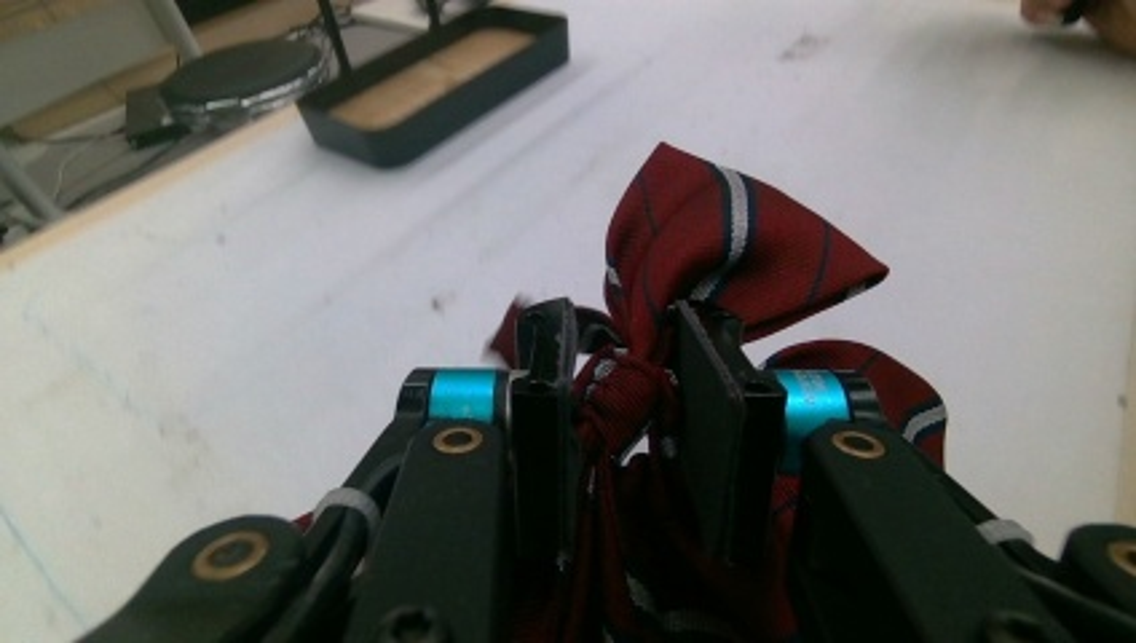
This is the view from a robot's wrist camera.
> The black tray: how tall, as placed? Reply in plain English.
I'd say 1.2 inches.
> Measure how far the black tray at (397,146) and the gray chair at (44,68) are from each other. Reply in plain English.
Looks like 66.1 inches.
